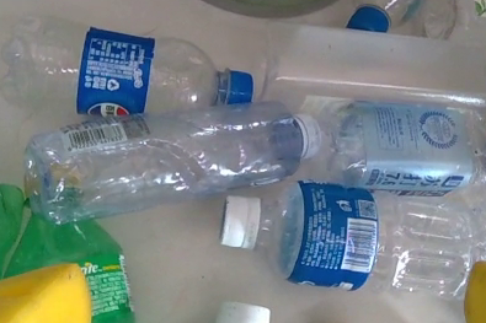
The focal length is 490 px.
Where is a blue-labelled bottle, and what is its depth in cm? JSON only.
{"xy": [67, 65], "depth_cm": 28.8}
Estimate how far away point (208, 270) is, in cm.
31.0
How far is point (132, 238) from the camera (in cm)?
30.9
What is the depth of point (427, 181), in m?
0.318
